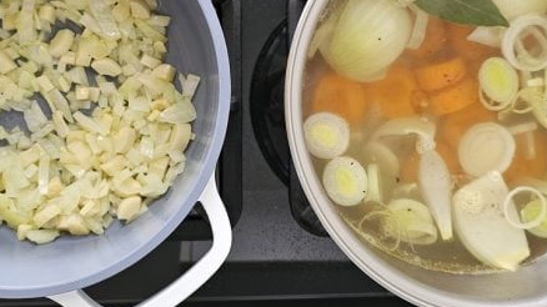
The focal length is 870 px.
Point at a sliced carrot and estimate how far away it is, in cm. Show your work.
Location: (394, 92)
Edges: (377, 112), (411, 71)
Size in the image = √((411 - 377)² + (112 - 71)²) = 53 px
Actual size ≈ 3.3 cm
Depth = focal length × actual size / size in the image = 870 × 3.3 / 53 = 54.2 cm
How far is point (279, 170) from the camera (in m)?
0.55
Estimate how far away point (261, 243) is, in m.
0.55
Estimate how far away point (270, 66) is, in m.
0.55
